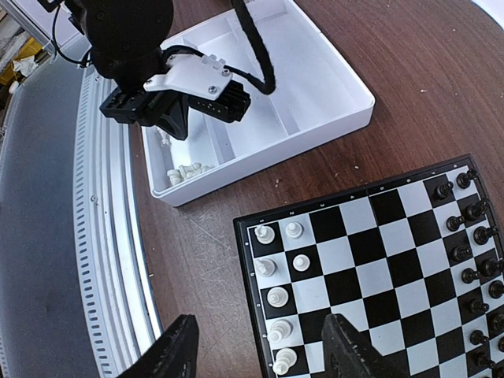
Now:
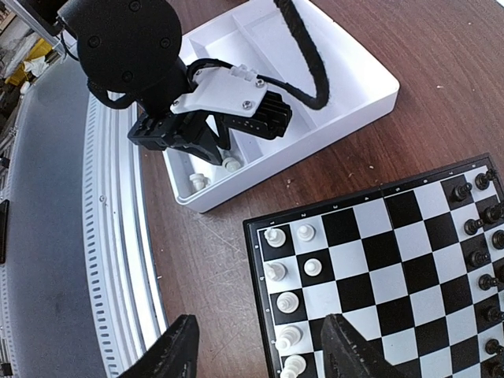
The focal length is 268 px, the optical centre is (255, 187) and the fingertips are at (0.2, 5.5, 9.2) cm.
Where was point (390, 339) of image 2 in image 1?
[378, 330]
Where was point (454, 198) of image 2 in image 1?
[437, 197]
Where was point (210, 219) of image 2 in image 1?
[201, 217]
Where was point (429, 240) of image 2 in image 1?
[413, 236]
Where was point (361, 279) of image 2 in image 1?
[348, 274]
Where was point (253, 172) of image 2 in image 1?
[235, 169]
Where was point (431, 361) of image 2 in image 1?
[417, 352]
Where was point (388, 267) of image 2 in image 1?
[374, 262]
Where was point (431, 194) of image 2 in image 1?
[414, 192]
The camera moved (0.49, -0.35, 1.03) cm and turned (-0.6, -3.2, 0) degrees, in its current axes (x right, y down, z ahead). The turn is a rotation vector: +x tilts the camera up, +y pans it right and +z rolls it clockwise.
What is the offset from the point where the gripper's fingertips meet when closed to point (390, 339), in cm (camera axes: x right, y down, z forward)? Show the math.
In image 1: (378, 330)
Lens distortion: too large to triangulate
Estimated depth ≈ 19.2 cm
Right of the camera ≈ 12.1 cm
Down from the camera ≈ 13.6 cm
Offset = (right, down, depth) - fingertips = (12.1, 13.6, 19.2) - (0.2, 5.5, 9.2) = (11.9, 8.1, 10.0) cm
Between the fingers? no
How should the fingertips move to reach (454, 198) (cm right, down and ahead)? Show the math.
In image 1: (437, 197)
Lens distortion: too large to triangulate
Estimated depth ≈ 21.3 cm
Right of the camera ≈ 19.6 cm
Down from the camera ≈ 1.2 cm
Offset = (right, down, depth) - fingertips = (19.6, 1.2, 21.3) - (0.2, 5.5, 9.2) = (19.4, -4.3, 12.1) cm
Between the fingers? no
